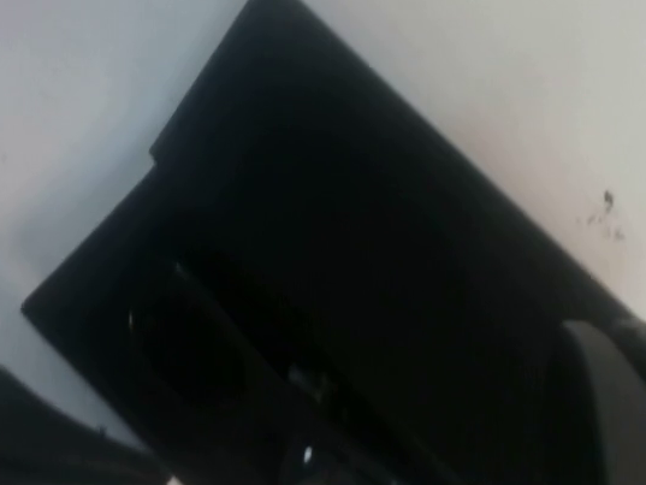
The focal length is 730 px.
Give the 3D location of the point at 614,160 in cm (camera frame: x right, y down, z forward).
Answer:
(10.7, -3.0, 27.0)

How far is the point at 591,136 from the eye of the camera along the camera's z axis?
273 mm

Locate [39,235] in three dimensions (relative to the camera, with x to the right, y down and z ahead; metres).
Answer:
(-0.118, -0.003, 0.306)

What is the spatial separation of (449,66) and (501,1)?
34mm

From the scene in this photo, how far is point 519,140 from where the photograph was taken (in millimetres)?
281

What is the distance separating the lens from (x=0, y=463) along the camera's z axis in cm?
21.2

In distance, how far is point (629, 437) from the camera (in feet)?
0.271

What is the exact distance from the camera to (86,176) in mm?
306

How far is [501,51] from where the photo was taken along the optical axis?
29.1cm

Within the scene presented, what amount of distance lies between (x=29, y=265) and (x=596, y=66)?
238 millimetres

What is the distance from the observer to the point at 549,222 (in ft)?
0.887

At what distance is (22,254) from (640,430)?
0.901 ft

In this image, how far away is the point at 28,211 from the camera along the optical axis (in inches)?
12.13

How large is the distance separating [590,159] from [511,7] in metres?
0.071

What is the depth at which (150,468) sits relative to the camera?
257 millimetres

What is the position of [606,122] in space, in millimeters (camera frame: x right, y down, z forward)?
(105, -45, 272)

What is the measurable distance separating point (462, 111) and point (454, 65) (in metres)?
0.019
